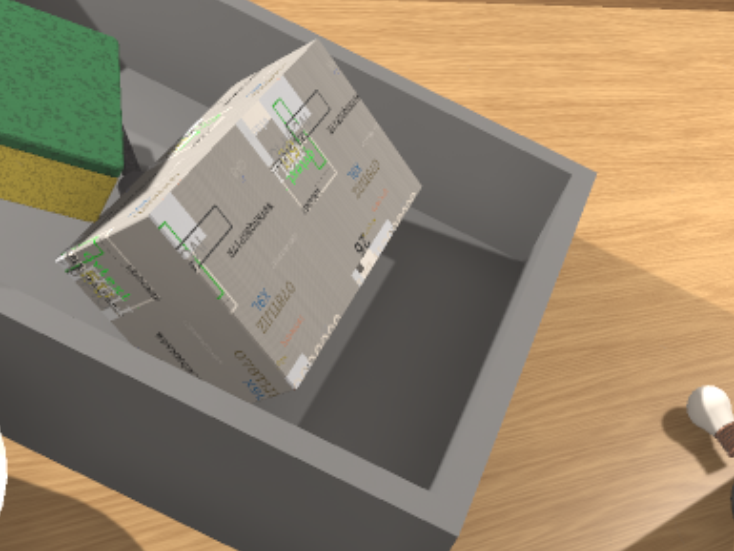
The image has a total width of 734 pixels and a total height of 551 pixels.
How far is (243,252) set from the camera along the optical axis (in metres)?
0.449

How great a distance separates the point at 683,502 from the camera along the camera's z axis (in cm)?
53.0

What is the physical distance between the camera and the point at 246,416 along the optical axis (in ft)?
1.329

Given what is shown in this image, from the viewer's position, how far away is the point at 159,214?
1.380 feet

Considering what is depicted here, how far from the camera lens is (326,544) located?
42.5 centimetres

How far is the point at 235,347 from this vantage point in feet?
1.463

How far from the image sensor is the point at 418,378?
0.537 m

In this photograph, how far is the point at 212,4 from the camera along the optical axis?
0.593 m

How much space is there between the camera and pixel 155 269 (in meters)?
0.435
